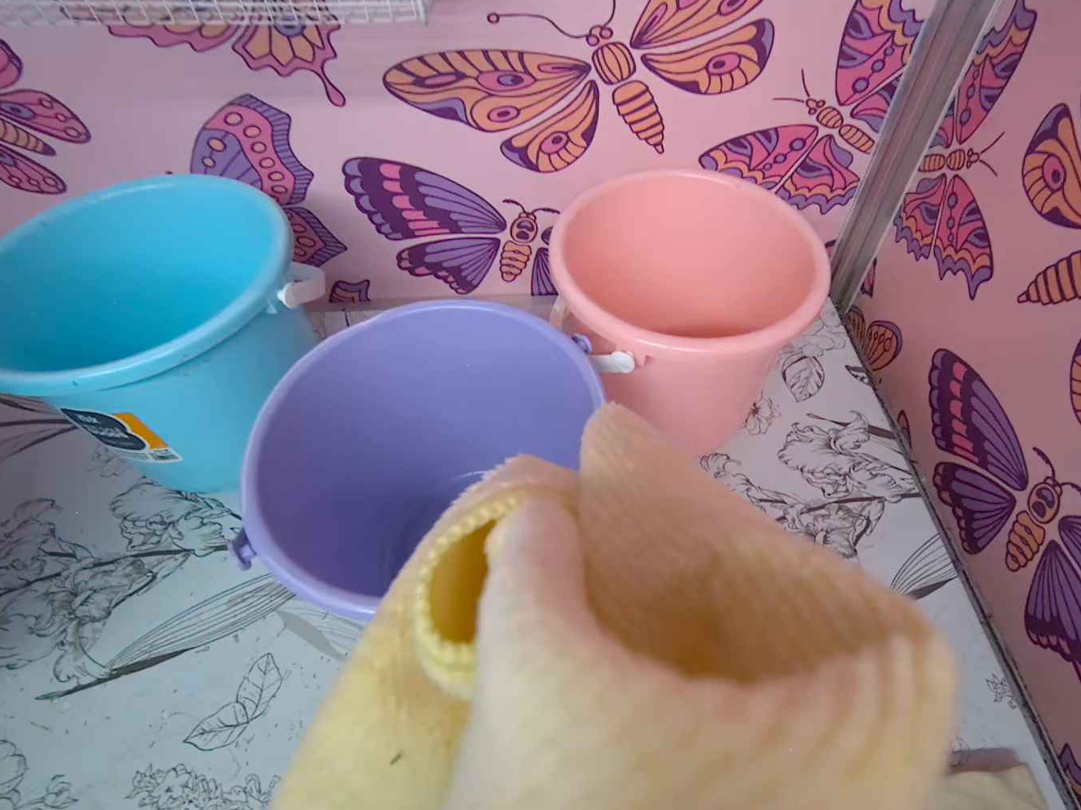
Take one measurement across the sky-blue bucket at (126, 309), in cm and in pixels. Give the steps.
True size ≈ 20.5 cm
Edge pixels: (74, 422), (207, 176)
Apparent size = √((207 − 74)² + (422 − 176)²) = 280 px
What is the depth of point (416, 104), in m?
0.51
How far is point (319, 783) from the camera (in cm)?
7.2
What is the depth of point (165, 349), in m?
0.34
